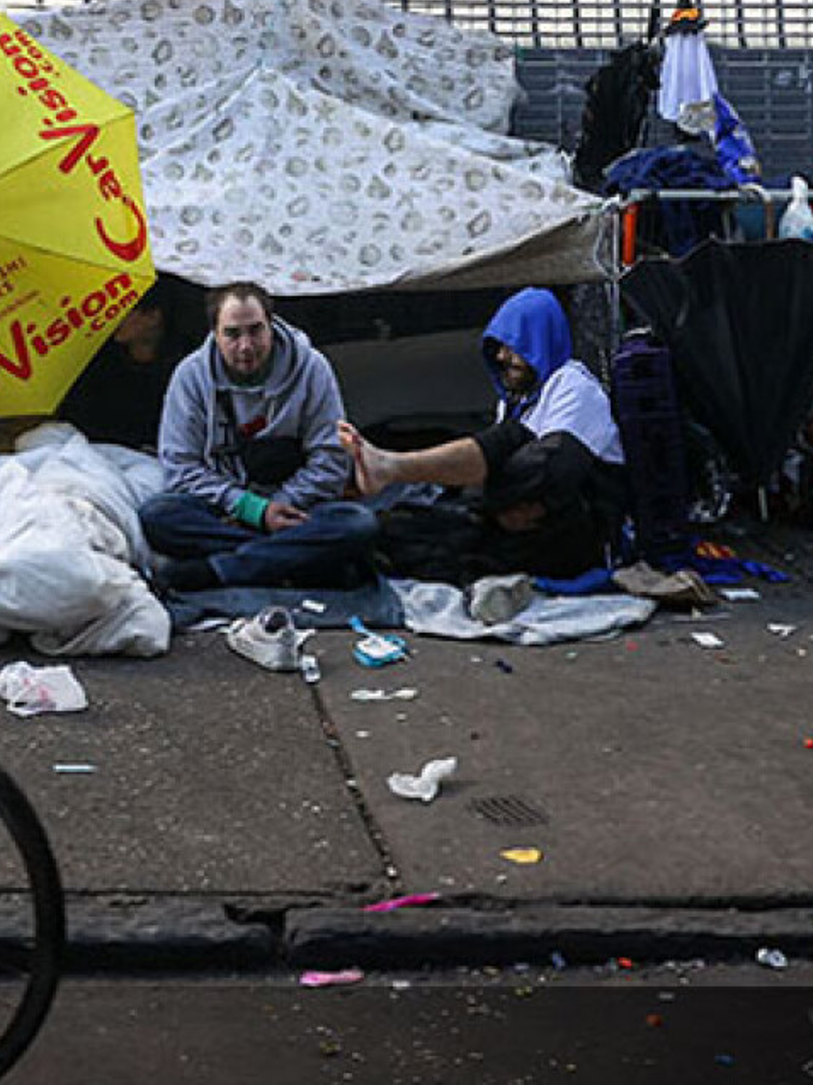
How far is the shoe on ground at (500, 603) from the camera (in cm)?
699.6
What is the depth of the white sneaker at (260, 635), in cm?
649.6
